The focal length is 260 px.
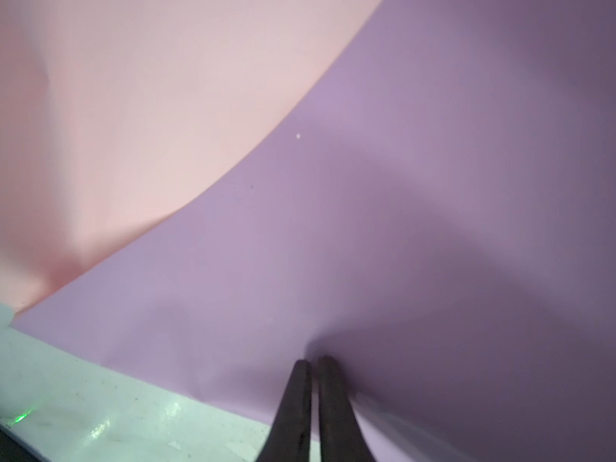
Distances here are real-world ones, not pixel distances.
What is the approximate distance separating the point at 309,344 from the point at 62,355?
6.19 inches

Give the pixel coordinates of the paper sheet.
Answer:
(446, 191)

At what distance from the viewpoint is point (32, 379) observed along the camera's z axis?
0.581 feet

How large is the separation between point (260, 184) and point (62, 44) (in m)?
0.082

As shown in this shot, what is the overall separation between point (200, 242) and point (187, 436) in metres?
0.107

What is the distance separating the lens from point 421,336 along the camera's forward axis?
84mm

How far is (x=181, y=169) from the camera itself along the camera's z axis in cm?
8.8

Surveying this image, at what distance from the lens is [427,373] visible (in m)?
0.087

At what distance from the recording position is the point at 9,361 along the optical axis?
7.16 inches

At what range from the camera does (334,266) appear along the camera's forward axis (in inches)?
3.45

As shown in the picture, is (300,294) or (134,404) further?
(134,404)

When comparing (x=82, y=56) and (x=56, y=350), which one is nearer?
(x=82, y=56)

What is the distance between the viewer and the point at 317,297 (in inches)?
3.63

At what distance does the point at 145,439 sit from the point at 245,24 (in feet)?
0.646

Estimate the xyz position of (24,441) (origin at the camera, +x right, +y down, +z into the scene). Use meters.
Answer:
(-0.218, 0.151, 0.207)

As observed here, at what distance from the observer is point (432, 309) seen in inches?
3.22

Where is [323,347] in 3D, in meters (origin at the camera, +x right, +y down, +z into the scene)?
(0.006, 0.040, 0.097)
